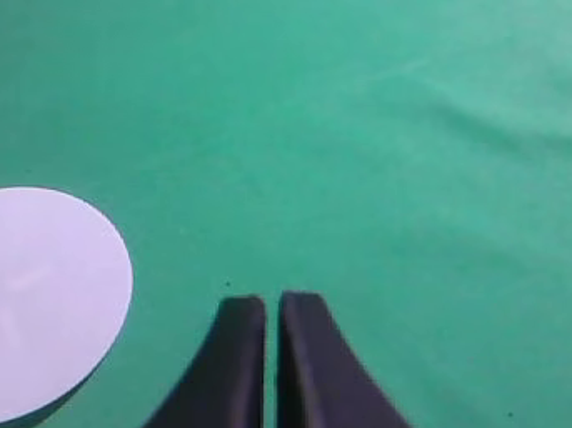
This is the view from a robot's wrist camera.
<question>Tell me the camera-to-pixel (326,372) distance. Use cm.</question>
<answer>9.5 centimeters</answer>
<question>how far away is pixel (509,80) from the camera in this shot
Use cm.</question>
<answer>40.8 centimeters</answer>
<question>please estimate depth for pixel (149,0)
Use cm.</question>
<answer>48.6 centimeters</answer>
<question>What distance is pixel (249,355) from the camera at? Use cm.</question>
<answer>9.8 centimeters</answer>
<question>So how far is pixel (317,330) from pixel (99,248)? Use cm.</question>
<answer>28.4 centimeters</answer>
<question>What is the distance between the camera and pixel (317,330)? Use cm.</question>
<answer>10.6 centimeters</answer>
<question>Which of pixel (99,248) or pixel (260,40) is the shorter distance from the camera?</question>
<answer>pixel (99,248)</answer>
